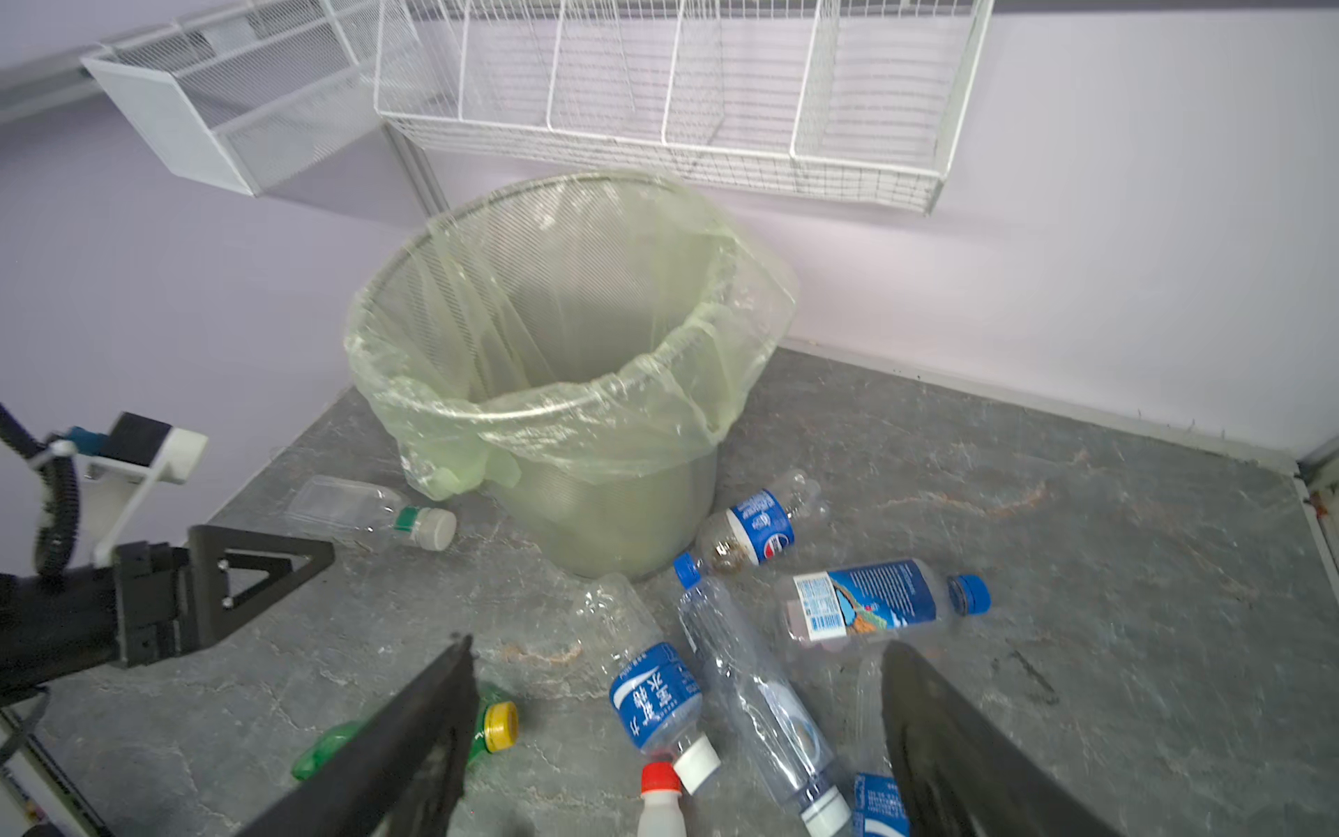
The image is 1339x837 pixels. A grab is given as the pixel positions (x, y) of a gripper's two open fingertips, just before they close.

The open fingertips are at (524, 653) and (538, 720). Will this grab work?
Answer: No

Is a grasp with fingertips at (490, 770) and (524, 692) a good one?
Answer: Yes

